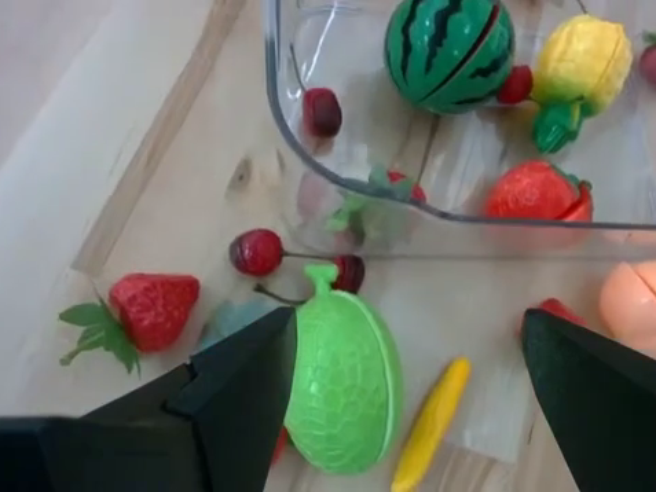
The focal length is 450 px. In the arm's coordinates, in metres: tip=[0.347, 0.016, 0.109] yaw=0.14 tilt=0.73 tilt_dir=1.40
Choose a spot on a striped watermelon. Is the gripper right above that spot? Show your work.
Striped watermelon: at (447, 32)
Going straight down, the gripper lands at: (354, 353)
Gap right in the picture: about 0.032 m
Gap up in the picture: about 0.134 m
Picture right, in the arm's axes = (cos(yaw), sin(yaw)) = (cos(0.14), sin(0.14)) = (0.990, 0.140)
Picture up, in the arm's axes = (-sin(yaw), cos(yaw)) = (-0.140, 0.990)
Move = gap right * picture right + gap up * picture up = 0.032 * (0.990, 0.140) + 0.134 * (-0.140, 0.990) = (0.013, 0.137) m
New position = tip + move = (0.347, 0.016) + (0.013, 0.137) = (0.360, 0.153) m
Length of the move = sqrt(0.013^2 + 0.137^2) = 0.138 m
Lined up (within 0.02 m)? 0.138 >= 0.02, so no
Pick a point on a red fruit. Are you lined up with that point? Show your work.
Red fruit: at (154, 298)
Going straight down, the gripper lands at: (354, 353)
Gap right in the picture: about -0.075 m
Gap up in the picture: about 0.019 m
Picture right, in the arm's axes = (cos(yaw), sin(yaw)) = (cos(0.14), sin(0.14)) = (0.990, 0.140)
Picture up, in the arm's axes = (-sin(yaw), cos(yaw)) = (-0.140, 0.990)
Move = gap right * picture right + gap up * picture up = -0.075 * (0.990, 0.140) + 0.019 * (-0.140, 0.990) = (-0.077, 0.008) m
New position = tip + move = (0.347, 0.016) + (-0.077, 0.008) = (0.270, 0.024) m
Length of the move = sqrt((-0.077)^2 + 0.008^2) = 0.077 m
Lined up (within 0.02 m)? 0.077 >= 0.02, so no
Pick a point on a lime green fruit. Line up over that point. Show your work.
Lime green fruit: at (347, 386)
Going straight down, the gripper lands at: (354, 353)
Gap right in the picture: about -0.003 m
Gap up in the picture: about -0.013 m
Picture right, in the arm's axes = (cos(yaw), sin(yaw)) = (cos(0.14), sin(0.14)) = (0.990, 0.140)
Picture up, in the arm's axes = (-sin(yaw), cos(yaw)) = (-0.140, 0.990)
Move = gap right * picture right + gap up * picture up = -0.003 * (0.990, 0.140) + (-0.013) * (-0.140, 0.990) = (-0.001, -0.013) m
New position = tip + move = (0.347, 0.016) + (-0.001, -0.013) = (0.346, 0.003) m
Length of the move = sqrt((-0.001)^2 + (-0.013)^2) = 0.013 m
Already lined up (within 0.02 m)? 0.013 < 0.02, so yes
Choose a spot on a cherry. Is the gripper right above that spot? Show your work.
Cherry: at (322, 113)
Going straight down, the gripper lands at: (354, 353)
Gap right in the picture: about -0.014 m
Gap up in the picture: about 0.113 m
Picture right, in the arm's axes = (cos(yaw), sin(yaw)) = (cos(0.14), sin(0.14)) = (0.990, 0.140)
Picture up, in the arm's axes = (-sin(yaw), cos(yaw)) = (-0.140, 0.990)
Move = gap right * picture right + gap up * picture up = -0.014 * (0.990, 0.140) + 0.113 * (-0.140, 0.990) = (-0.030, 0.110) m
New position = tip + move = (0.347, 0.016) + (-0.030, 0.110) = (0.317, 0.126) m
Length of the move = sqrt((-0.030)^2 + 0.110^2) = 0.114 m
Lined up (within 0.02 m)? 0.114 >= 0.02, so no
